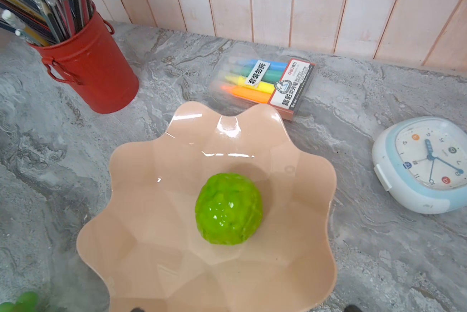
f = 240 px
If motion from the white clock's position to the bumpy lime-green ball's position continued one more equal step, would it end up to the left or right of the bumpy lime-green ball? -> Left
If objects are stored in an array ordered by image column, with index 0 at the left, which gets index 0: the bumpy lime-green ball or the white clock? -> The bumpy lime-green ball
